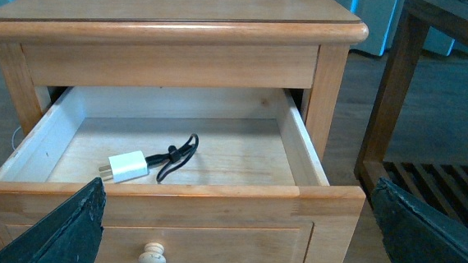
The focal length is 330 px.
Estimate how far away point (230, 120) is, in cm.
55.0
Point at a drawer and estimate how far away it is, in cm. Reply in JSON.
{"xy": [250, 217], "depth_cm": 28.3}
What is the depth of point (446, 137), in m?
1.028
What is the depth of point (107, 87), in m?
0.527
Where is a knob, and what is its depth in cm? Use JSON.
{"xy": [151, 260], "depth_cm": 29.0}
